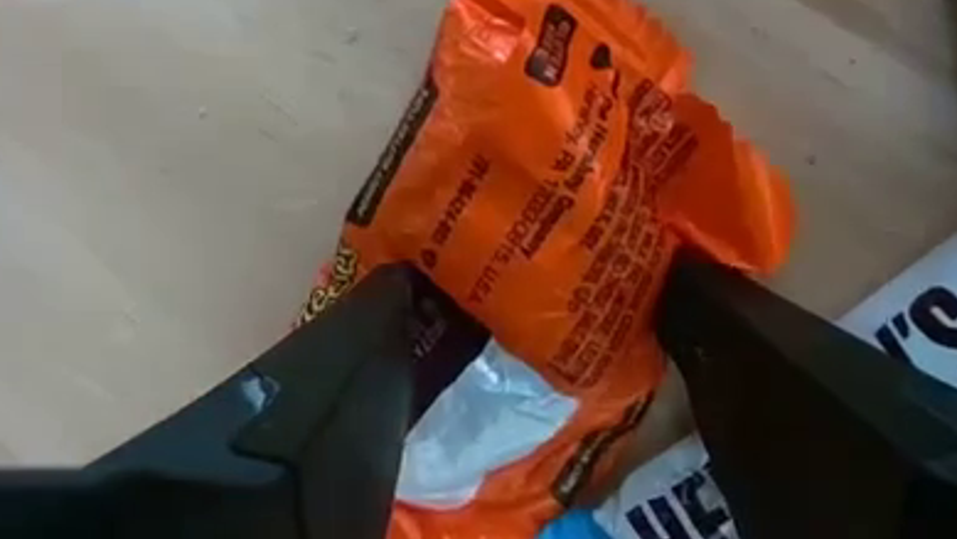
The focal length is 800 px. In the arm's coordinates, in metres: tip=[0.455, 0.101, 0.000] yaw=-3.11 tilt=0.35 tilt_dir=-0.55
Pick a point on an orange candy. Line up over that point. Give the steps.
Orange candy: pixel (544, 235)
Spot straight below the gripper: (567, 307)
Gap right in the picture ≈ -0.001 m
Gap up in the picture ≈ 0.013 m
Picture right, in the arm's axes = (cos(yaw), sin(yaw)) = (cos(-3.11), sin(-3.11)) = (-1.000, -0.032)
Picture up, in the arm's axes = (-sin(yaw), cos(yaw)) = (0.032, -1.000)
Move = gap right × picture right + gap up × picture up = -0.001 × (-1.000, -0.032) + 0.013 × (0.032, -1.000) = (0.001, -0.013) m
New position = tip + move = (0.455, 0.101) + (0.001, -0.013) = (0.456, 0.088) m
Length of the move = √(0.001² + (-0.013)²) = 0.013 m
Lined up already (within 0.02 m)? 0.013 < 0.02, so yes
